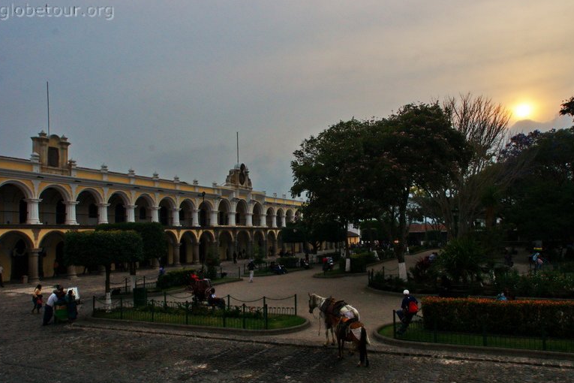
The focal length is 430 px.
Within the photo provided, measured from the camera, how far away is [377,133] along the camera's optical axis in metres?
20.8

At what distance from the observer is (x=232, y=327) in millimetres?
12889

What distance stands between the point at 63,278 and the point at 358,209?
71.8 feet

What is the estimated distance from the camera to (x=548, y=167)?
44959 millimetres

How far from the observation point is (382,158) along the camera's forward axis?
63.1ft

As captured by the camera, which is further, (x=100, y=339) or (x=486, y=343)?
(x=100, y=339)

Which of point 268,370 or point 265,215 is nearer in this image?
point 268,370

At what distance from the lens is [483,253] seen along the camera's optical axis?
17.7 meters

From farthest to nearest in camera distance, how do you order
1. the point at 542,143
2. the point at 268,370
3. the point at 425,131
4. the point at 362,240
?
1. the point at 362,240
2. the point at 542,143
3. the point at 425,131
4. the point at 268,370

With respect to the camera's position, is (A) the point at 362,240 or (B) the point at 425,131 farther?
(A) the point at 362,240

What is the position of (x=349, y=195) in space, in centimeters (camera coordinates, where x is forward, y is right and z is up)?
(2041, 294, -20)

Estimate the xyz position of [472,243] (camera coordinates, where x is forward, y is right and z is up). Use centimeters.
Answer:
(1791, 770, -217)

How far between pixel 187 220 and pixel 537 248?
32.7 m

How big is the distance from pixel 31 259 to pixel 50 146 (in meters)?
8.68

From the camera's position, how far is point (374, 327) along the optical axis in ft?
41.4

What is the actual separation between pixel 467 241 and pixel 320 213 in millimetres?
11556

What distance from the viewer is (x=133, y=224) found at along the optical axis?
24.6 metres

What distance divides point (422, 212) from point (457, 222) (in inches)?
661

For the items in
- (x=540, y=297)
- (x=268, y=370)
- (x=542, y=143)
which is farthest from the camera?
(x=542, y=143)

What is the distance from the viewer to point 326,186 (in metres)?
23.7

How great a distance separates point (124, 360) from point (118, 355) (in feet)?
1.73

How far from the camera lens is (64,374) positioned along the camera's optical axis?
9528 mm

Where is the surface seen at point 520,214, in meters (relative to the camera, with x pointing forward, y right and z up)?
(34.84, 18.86, -1.85)
